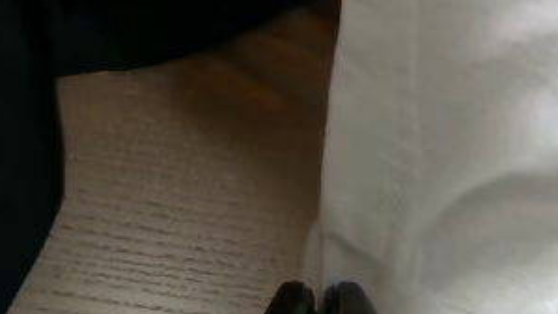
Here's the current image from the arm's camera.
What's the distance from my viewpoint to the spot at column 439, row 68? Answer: Approximately 19.0 cm.
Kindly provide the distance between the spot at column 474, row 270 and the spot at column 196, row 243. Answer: approx 9.0 cm
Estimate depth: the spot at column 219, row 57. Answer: 19.9 cm, roughly.
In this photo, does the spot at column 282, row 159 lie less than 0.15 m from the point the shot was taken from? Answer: no
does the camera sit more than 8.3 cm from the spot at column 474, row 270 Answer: yes
